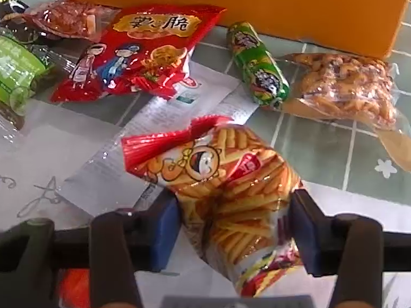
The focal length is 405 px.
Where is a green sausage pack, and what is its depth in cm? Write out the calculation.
Pixel: (256, 64)
Edges: (240, 76), (272, 57)
Size in pixels = √((272 - 240)² + (76 - 57)²) = 37 px
Physical size ≈ 2.3 cm
Distance = focal length · physical size / size in pixels = 405 · 2.3 / 37 = 25.2 cm
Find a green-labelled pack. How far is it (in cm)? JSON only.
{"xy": [1, 73], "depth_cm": 21.5}
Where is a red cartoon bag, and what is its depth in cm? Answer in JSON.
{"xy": [135, 57], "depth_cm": 24.2}
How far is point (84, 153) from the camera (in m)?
0.223
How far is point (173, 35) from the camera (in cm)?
26.3
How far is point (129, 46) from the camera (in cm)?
25.3
